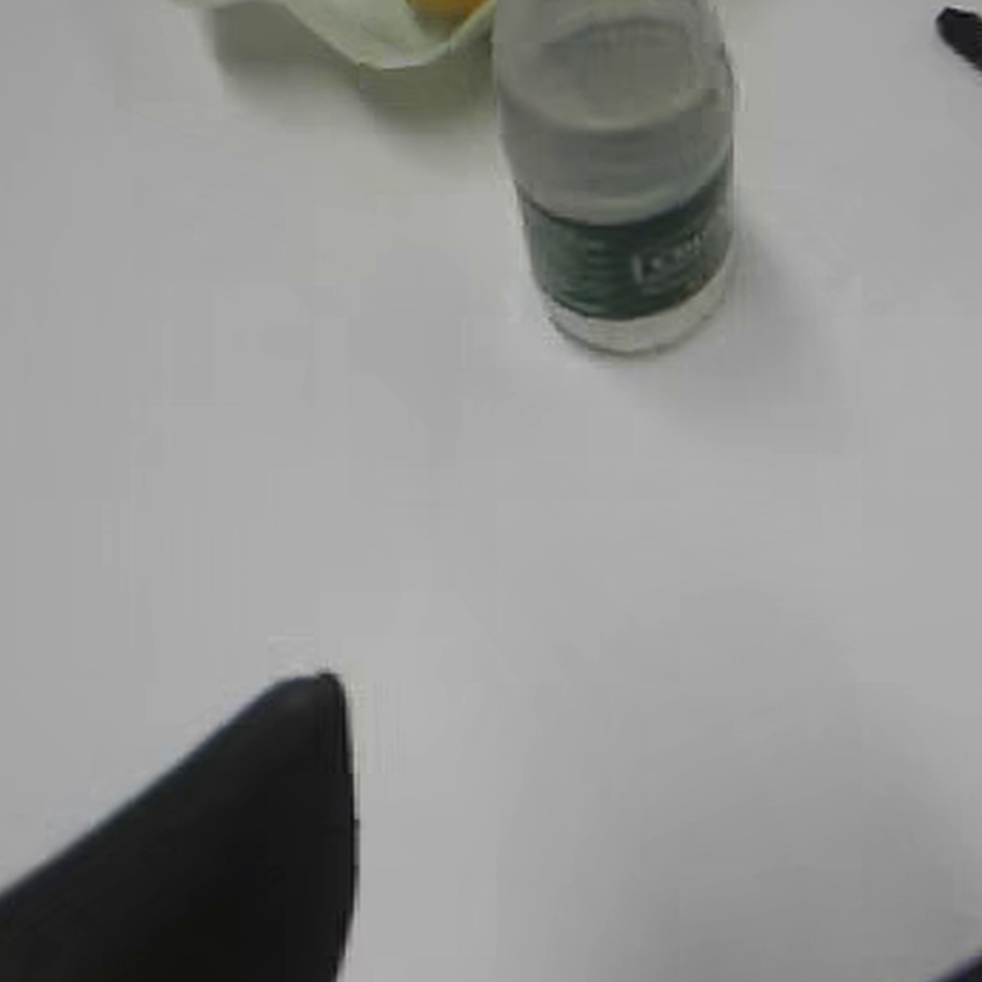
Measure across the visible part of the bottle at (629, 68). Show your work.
Physical span ≈ 5.5 cm
Edges: (494, 84), (730, 57)
Span in pixels = sqrt((730 - 494)^2 + (84 - 57)^2) = 238 px
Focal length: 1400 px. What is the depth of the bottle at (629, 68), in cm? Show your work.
Depth = focal length * physical span / span in pixels = 1400 * 5.5 / 238 = 32.4 cm
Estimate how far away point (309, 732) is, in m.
0.106
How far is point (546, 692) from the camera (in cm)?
37.1
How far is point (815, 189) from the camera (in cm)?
44.0
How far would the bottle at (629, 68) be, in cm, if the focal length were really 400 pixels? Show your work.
Depth = focal length * physical span / span in pixels = 400 * 5.5 / 238 = 9.2 cm
